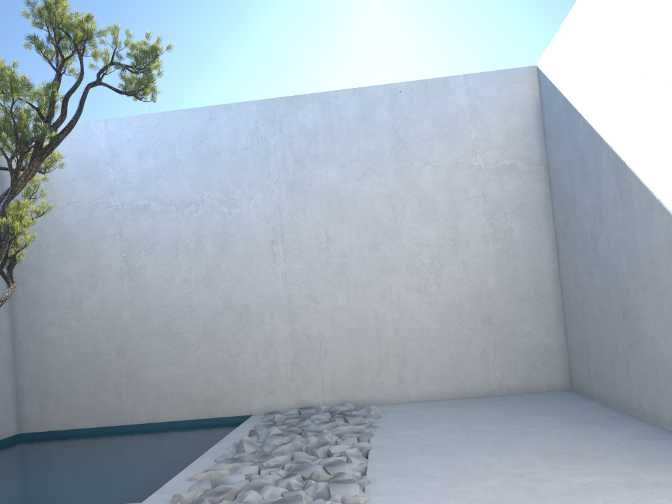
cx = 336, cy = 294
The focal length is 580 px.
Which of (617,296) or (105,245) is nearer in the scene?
(617,296)

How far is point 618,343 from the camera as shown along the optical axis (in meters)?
3.76

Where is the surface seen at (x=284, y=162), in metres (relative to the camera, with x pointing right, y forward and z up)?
(-0.45, 5.09, 1.16)

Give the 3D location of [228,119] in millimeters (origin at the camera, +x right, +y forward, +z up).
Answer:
(-952, 5149, 1552)

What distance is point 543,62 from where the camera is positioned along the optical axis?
4.74m

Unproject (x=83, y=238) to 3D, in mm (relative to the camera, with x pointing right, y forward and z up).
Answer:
(-2271, 5225, 500)

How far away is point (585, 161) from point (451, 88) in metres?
1.47

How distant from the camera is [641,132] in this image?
3.17 metres

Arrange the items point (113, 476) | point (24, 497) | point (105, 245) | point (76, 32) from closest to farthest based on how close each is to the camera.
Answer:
point (76, 32), point (24, 497), point (113, 476), point (105, 245)

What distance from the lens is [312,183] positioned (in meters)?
5.07

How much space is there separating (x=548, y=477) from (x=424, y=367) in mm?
2412

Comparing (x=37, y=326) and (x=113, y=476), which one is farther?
(x=37, y=326)

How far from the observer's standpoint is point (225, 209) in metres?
5.12

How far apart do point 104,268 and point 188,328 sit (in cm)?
95

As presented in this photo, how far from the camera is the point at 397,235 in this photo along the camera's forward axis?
16.4ft

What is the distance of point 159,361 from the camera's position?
513 cm

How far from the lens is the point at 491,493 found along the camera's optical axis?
2.39m

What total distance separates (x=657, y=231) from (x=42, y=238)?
192 inches

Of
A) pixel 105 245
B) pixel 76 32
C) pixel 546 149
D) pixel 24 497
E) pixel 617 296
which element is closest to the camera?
pixel 76 32

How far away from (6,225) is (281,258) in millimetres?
2772

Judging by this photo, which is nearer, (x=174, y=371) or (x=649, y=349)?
(x=649, y=349)

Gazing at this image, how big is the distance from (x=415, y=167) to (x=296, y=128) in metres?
1.09

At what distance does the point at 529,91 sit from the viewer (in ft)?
16.2
